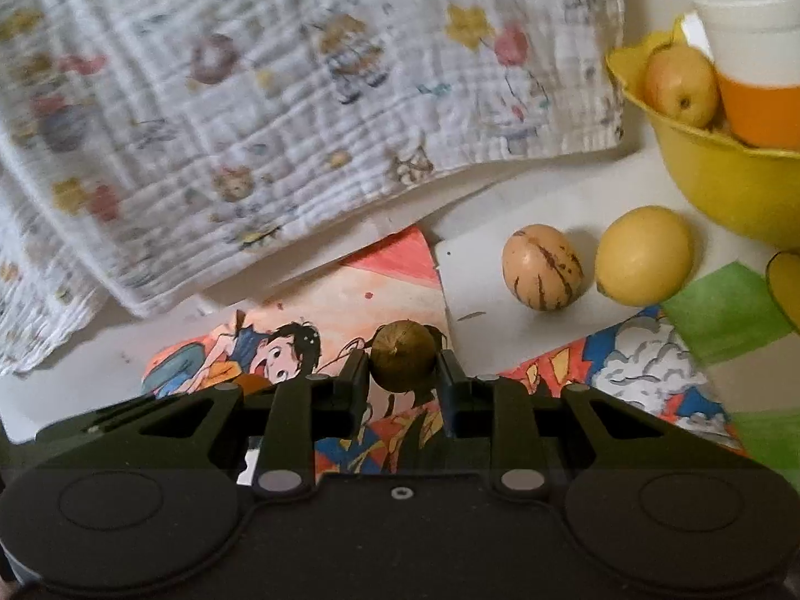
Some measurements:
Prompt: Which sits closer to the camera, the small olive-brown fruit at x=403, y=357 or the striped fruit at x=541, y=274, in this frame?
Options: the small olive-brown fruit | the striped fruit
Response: the small olive-brown fruit

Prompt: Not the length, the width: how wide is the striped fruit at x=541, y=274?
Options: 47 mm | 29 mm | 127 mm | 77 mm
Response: 47 mm

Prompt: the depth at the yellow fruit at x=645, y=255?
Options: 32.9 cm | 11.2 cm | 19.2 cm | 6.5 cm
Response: 19.2 cm

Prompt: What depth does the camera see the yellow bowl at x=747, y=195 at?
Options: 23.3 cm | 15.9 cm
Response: 15.9 cm

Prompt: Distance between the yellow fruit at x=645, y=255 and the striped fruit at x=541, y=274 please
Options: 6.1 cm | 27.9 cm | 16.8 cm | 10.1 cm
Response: 6.1 cm

